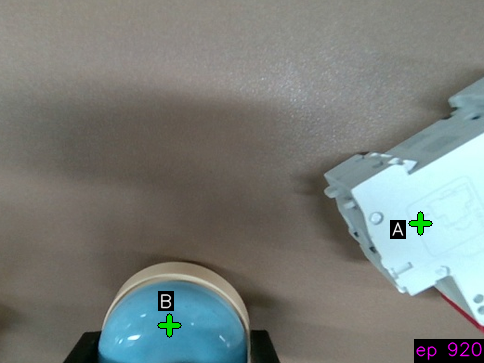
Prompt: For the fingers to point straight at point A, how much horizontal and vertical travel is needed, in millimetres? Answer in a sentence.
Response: To aim the arm at point A, jog it 79 millimeters to the right and 63 millimeters up.

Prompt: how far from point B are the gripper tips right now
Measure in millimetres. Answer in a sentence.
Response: The Euclidean distance from the gripper fingertips to point B is 41 millimeters.

